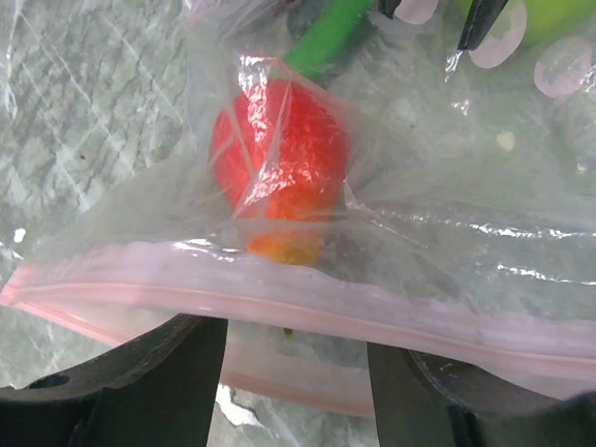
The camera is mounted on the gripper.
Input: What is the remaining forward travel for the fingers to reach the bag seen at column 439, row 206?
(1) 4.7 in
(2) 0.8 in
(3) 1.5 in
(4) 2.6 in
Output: (4) 2.6 in
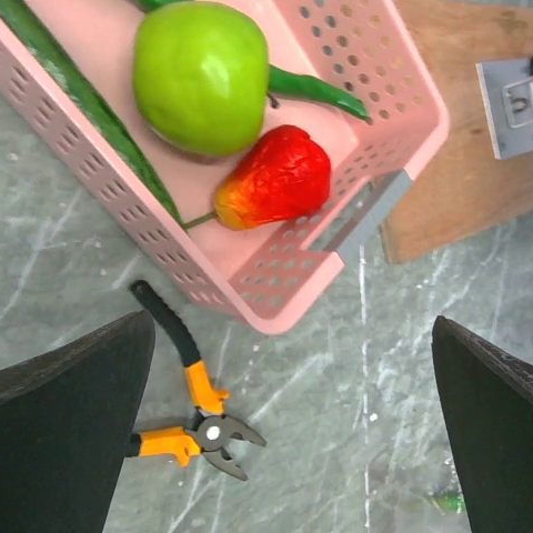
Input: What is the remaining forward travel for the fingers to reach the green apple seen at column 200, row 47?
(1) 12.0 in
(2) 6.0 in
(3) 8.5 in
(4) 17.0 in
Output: (2) 6.0 in
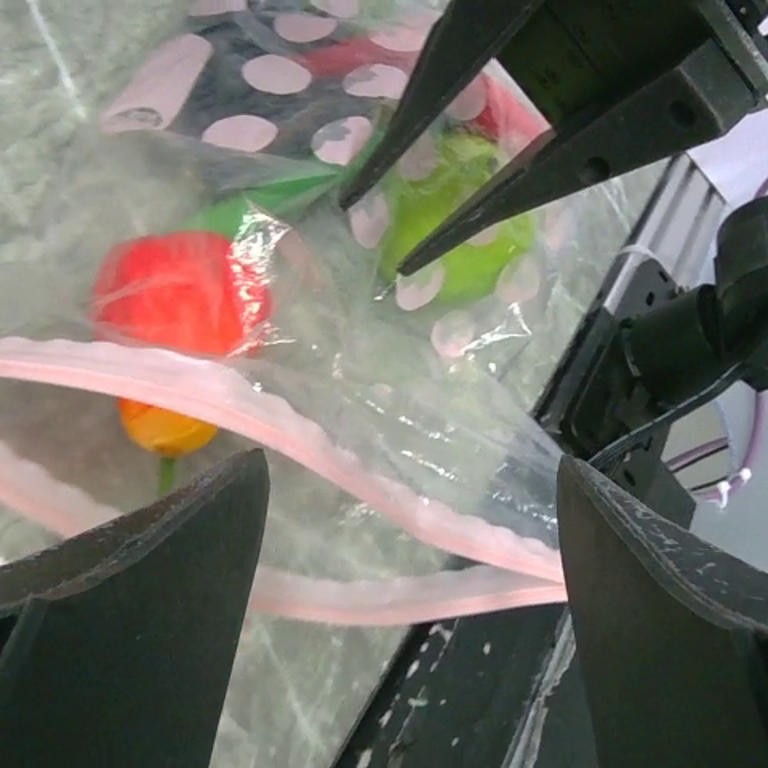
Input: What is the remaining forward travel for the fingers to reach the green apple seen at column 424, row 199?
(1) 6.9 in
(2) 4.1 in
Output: (1) 6.9 in
